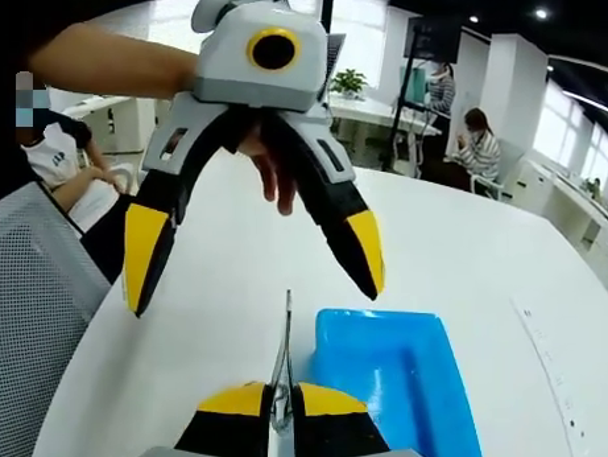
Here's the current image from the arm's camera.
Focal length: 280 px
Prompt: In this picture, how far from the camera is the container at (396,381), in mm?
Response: around 226 millimeters

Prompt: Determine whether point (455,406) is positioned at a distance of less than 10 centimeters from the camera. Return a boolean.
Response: false

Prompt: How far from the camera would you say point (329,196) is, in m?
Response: around 0.16 meters

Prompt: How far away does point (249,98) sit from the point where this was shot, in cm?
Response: around 15 centimeters

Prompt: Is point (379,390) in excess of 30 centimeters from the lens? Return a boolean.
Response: false

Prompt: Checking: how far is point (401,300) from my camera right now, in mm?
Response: around 326 millimeters

